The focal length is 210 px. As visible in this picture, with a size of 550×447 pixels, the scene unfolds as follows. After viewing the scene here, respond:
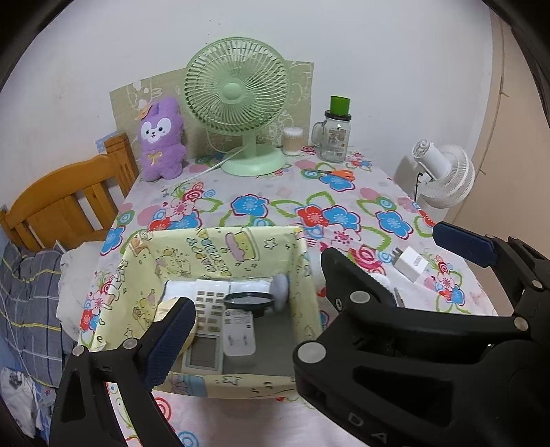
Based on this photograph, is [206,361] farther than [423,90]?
No

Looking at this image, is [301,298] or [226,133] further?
[226,133]

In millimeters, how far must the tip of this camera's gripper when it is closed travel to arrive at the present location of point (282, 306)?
111

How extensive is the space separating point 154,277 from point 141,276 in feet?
0.082

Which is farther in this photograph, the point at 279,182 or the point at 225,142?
the point at 225,142

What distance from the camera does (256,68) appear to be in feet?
0.921

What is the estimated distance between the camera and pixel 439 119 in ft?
2.027

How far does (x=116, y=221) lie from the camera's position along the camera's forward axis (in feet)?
1.232

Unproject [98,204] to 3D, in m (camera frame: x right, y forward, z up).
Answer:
(-0.618, 0.531, 0.125)

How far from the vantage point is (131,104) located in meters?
0.396

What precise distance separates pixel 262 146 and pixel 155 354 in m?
0.588

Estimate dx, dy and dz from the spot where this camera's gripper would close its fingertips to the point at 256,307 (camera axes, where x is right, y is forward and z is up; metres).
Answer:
(-0.020, 0.070, -0.032)

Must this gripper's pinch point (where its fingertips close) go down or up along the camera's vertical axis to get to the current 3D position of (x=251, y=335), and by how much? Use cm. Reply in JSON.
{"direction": "down", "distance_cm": 4.8}

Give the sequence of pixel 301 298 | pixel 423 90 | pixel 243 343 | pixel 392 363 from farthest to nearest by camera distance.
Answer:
pixel 423 90
pixel 301 298
pixel 243 343
pixel 392 363

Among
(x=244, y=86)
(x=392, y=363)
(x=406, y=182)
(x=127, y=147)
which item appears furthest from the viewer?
(x=406, y=182)

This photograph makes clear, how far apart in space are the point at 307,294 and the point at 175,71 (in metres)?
0.611

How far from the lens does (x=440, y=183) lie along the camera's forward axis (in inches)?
24.05

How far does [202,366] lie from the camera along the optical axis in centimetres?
17.8

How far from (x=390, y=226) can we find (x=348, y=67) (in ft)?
1.692

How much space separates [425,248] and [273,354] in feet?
1.071

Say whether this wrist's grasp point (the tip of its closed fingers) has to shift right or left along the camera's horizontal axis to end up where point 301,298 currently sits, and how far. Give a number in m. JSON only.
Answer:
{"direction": "right", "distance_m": 0.023}

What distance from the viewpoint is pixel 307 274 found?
0.177 metres

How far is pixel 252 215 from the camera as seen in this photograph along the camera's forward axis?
0.376 metres

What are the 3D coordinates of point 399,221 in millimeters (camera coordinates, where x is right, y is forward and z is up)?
(250, 380, 39)

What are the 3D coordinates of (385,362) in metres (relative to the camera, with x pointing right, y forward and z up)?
(0.029, 0.044, -0.033)

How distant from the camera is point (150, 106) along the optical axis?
40.1 cm

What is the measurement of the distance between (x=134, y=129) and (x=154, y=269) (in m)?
0.498
